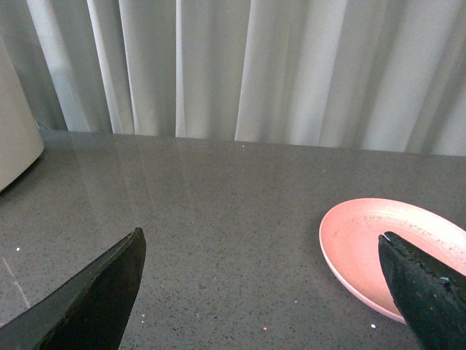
[INFO] hand lateral shift for the plate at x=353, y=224 (inches): right 7.2
[INFO] fingers to the plate forward along the gripper's axis (inches): 11.3
